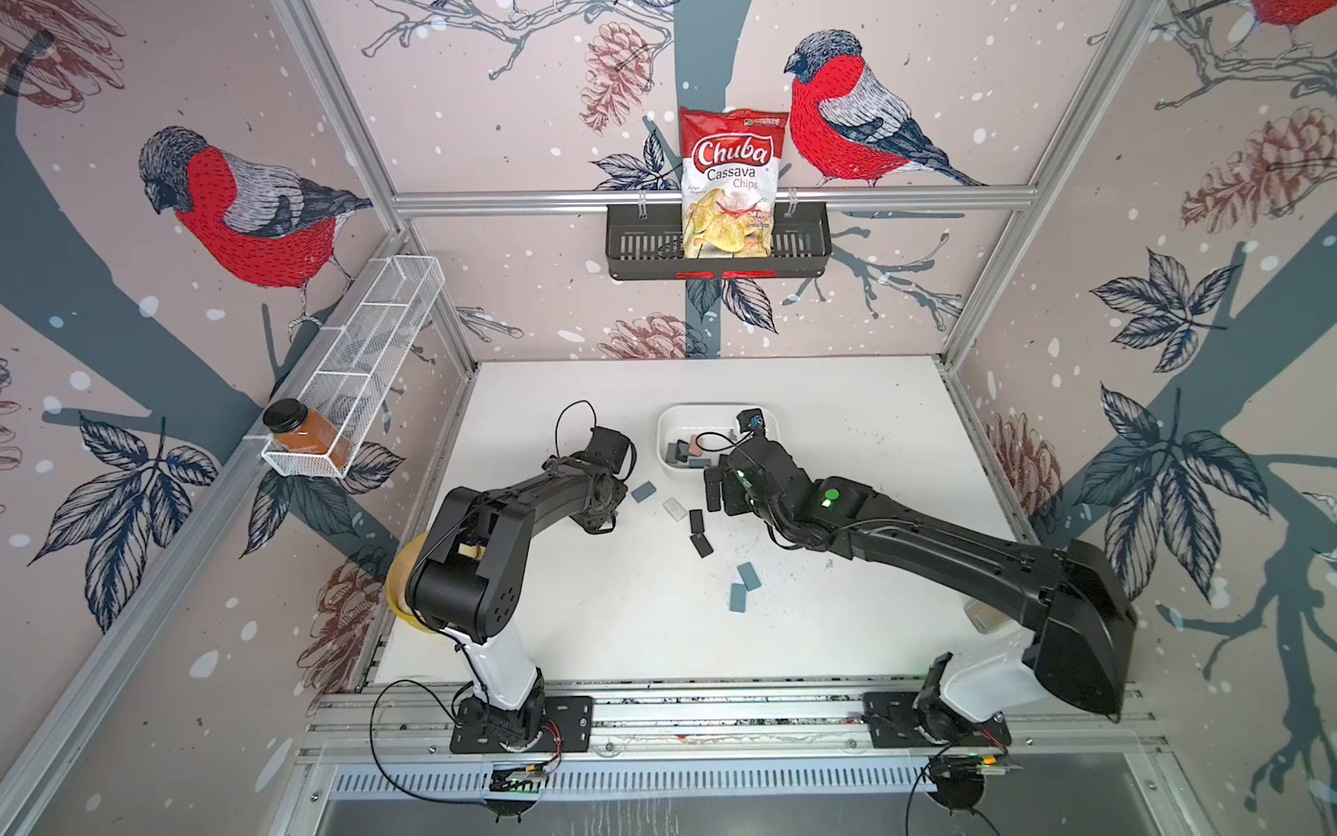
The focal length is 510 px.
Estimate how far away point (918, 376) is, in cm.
121.3
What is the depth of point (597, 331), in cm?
122.6
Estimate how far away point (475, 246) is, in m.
1.05
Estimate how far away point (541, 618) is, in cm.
88.4
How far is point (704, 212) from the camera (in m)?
0.88
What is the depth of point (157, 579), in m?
0.52
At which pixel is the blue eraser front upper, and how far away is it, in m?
(749, 576), 0.893 m
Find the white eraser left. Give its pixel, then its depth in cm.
(670, 504), 98.0 cm
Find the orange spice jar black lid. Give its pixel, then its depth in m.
(295, 426), 0.602 m
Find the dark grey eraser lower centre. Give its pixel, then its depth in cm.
(701, 545), 92.6 cm
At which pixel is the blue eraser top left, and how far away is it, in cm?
(644, 490), 99.9 cm
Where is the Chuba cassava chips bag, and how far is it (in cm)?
(730, 159), 86.6 cm
